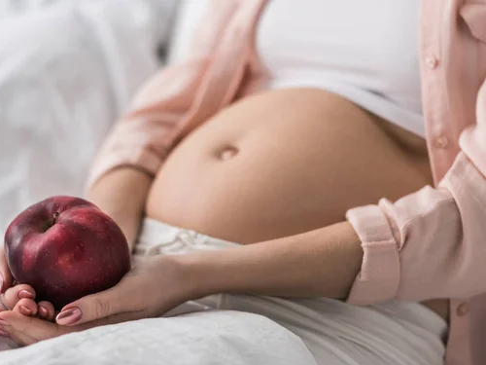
The real width of the red apple is roughly 8cm.
